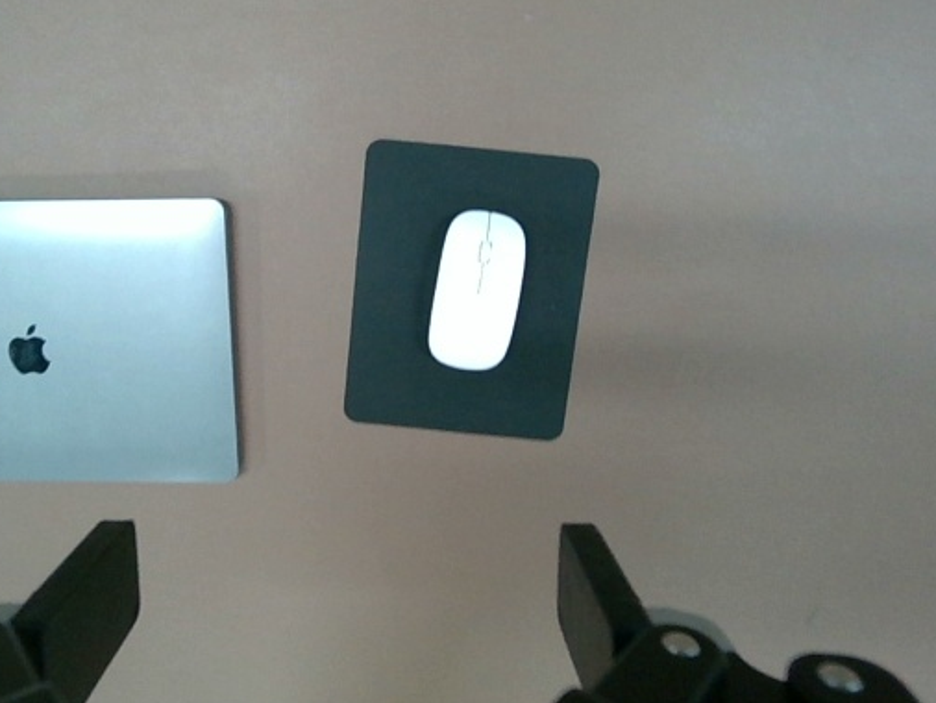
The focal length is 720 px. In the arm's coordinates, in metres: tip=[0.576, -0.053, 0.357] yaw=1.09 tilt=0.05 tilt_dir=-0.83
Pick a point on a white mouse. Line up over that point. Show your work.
White mouse: pixel (483, 261)
Going straight down, the gripper lands at: (388, 305)
Gap right in the picture ≈ 0.067 m
Gap up in the picture ≈ 0.034 m
Picture right, in the arm's axes = (cos(yaw), sin(yaw)) = (cos(1.09), sin(1.09)) = (0.462, 0.887)
Picture up, in the arm's axes = (-sin(yaw), cos(yaw)) = (-0.887, 0.462)
Move = gap right × picture right + gap up × picture up = 0.067 × (0.462, 0.887) + 0.034 × (-0.887, 0.462) = (0.001, 0.075) m
New position = tip + move = (0.576, -0.053) + (0.001, 0.075) = (0.577, 0.022) m
Length of the move = √(0.001² + 0.075²) = 0.075 m
Lined up before moving (within 0.02 m)? 0.075 ≥ 0.02, so no
